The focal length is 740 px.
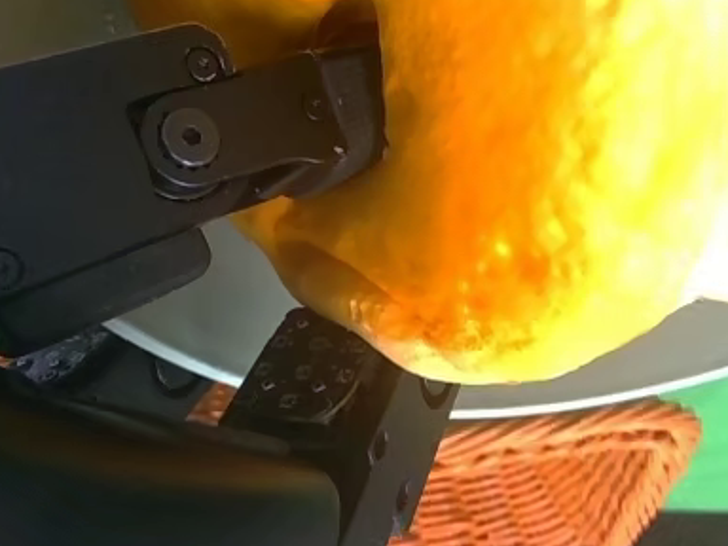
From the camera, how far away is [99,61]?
7.4 cm

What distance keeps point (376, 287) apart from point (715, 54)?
0.046 m

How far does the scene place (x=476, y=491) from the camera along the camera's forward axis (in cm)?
36.6

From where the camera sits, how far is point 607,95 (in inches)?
2.81

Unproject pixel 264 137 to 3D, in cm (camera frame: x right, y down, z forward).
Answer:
(-1.1, -1.5, 8.2)

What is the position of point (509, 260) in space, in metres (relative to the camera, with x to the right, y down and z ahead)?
(0.016, -0.001, 0.082)

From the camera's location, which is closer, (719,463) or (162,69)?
(162,69)

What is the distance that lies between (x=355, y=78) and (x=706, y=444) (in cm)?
45.0

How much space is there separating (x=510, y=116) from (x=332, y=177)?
0.94 inches

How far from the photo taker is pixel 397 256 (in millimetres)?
91

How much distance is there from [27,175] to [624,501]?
0.931ft

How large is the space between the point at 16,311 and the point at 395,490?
56 mm

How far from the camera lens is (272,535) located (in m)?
0.070

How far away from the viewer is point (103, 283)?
0.244 feet

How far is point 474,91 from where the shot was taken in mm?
78

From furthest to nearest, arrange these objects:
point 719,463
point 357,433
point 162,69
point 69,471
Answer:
point 719,463 > point 357,433 > point 162,69 > point 69,471

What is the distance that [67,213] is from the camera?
7.1 cm

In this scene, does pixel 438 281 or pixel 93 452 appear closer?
pixel 93 452

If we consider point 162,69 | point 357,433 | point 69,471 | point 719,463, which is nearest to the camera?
point 69,471

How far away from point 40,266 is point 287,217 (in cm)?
3.9

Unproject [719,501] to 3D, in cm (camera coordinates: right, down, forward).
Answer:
(26.7, 17.2, 55.1)

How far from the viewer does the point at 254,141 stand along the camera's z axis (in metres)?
0.081

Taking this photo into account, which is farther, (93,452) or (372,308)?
(372,308)
